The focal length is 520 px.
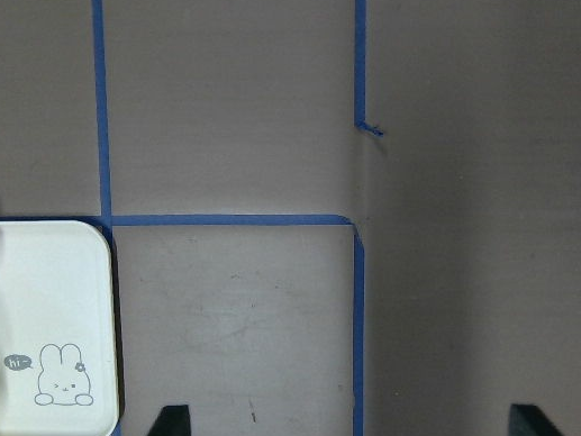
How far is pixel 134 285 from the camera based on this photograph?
1.669ft

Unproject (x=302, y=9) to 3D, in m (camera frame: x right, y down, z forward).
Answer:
(0.011, -0.188, 0.471)

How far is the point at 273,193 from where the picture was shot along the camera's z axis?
1.602 feet

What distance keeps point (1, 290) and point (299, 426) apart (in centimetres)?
32.0

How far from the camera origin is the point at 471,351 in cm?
48.4

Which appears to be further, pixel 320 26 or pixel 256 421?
pixel 256 421

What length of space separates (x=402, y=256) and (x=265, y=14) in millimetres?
255

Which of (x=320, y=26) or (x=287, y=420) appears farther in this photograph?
(x=287, y=420)

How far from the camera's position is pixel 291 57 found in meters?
0.476

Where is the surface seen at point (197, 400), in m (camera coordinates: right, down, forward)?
(-0.091, 0.179, 0.513)

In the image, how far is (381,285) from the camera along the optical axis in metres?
0.486

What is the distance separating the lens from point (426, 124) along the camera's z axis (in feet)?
1.540

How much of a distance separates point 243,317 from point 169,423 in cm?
37.0

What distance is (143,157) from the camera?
0.497m

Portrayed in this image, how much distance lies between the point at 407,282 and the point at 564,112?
0.209 m

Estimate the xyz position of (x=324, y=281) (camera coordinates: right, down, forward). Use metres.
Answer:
(0.032, 0.060, 0.491)

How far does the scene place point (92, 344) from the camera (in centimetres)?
51.6

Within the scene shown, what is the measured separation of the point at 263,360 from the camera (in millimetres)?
503

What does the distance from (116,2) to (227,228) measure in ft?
0.755

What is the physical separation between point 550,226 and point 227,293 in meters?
0.308

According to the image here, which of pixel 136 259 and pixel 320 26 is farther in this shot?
pixel 136 259
